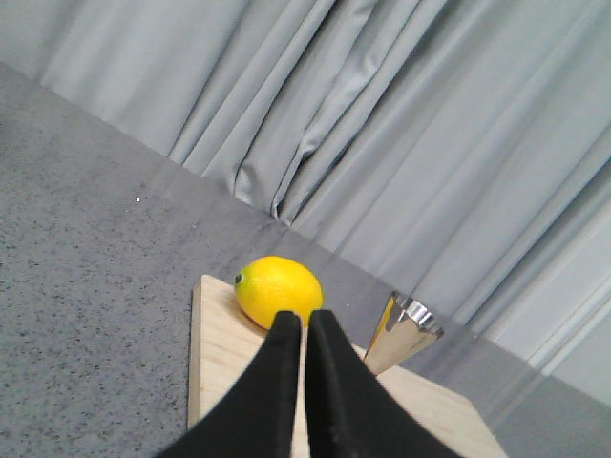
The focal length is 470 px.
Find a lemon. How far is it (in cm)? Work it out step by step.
Position in the image: (274, 283)
Edge pixels: (236, 294), (321, 289)
Size in pixels = √((321 - 236)² + (294 - 289)²) = 85 px
Physical size ≈ 7.8 cm
Depth = focal length × physical size / size in pixels = 470 × 7.8 / 85 = 43.1 cm
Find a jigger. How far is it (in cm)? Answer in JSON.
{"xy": [408, 328], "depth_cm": 33.1}
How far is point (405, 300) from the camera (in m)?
0.361
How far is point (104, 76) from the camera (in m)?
0.683
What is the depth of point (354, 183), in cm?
82.1
